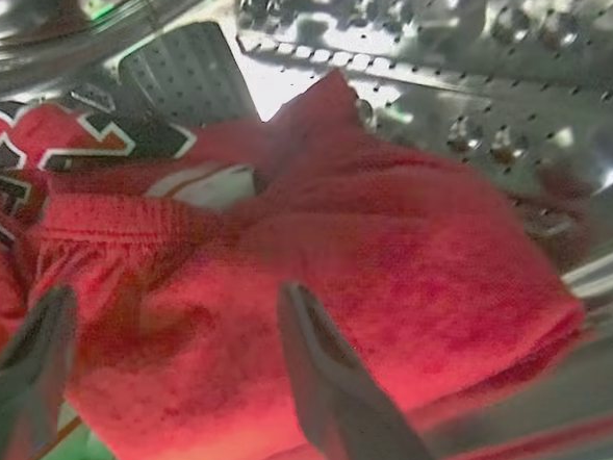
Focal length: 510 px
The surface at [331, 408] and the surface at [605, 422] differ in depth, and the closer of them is the surface at [331, 408].
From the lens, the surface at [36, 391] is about 0.076m away.
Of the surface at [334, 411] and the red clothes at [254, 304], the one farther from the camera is the red clothes at [254, 304].
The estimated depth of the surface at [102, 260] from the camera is 0.140m.
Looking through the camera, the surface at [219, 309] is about 0.131m away.
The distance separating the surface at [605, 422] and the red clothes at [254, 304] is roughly 0.077m.
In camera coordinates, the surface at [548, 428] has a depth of 0.117m.
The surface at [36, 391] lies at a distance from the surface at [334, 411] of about 0.048m.
